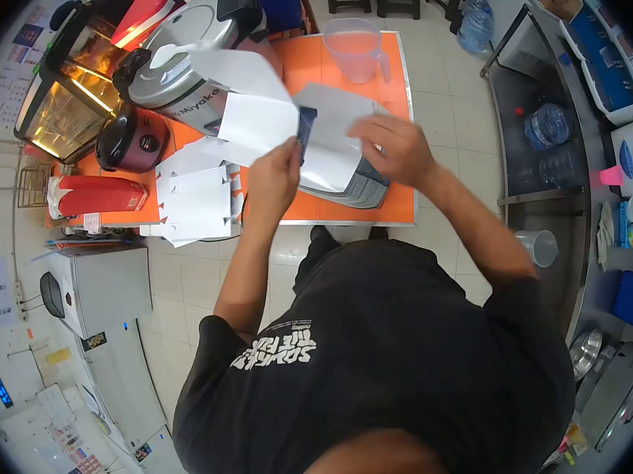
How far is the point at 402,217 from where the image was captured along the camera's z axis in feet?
2.080

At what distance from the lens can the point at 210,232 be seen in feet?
2.400

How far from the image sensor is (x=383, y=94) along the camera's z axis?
0.612 meters

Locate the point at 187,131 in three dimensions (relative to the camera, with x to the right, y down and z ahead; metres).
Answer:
(-0.761, -0.630, 1.196)

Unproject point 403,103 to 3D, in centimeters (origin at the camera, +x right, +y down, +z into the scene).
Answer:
(25.5, -39.3, 60.0)

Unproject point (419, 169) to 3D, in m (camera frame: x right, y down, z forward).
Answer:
(0.127, -0.084, 0.274)

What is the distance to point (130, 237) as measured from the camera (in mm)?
1730

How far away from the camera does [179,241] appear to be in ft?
2.518

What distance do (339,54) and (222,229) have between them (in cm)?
67.0

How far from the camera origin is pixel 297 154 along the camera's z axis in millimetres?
361

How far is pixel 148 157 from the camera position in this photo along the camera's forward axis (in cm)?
71.7

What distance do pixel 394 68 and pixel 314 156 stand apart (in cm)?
40.0

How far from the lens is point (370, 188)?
1.841 feet

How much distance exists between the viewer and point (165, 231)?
30.78 inches
